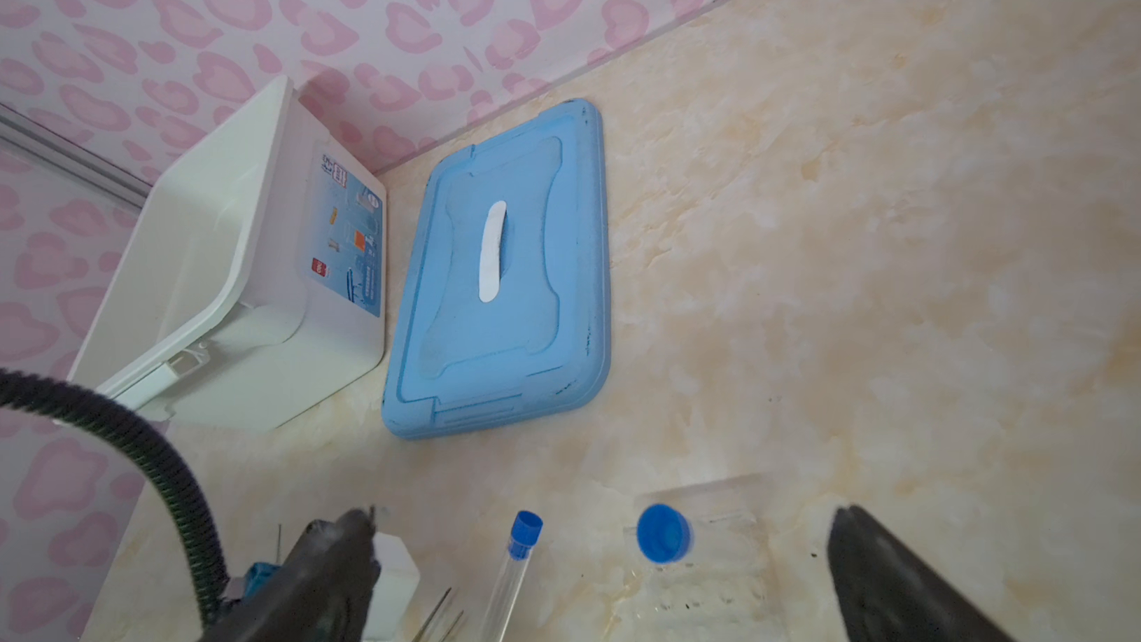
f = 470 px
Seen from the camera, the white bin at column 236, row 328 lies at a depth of 386 millimeters.
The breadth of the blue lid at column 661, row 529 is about 18 millimeters.
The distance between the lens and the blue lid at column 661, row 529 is 156 millimeters.
